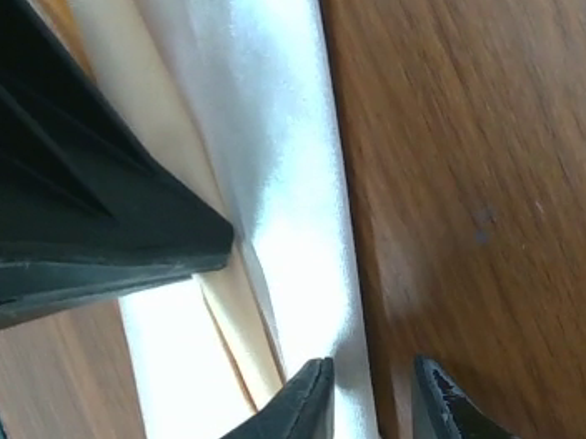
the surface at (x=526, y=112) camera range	12.2 centimetres
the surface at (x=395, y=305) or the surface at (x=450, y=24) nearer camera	The surface at (x=450, y=24)
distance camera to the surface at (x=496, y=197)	12.9 centimetres
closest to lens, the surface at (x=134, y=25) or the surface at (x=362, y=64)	The surface at (x=362, y=64)
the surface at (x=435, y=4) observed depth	13.2 centimetres
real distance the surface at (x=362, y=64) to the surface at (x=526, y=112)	4.0 centimetres
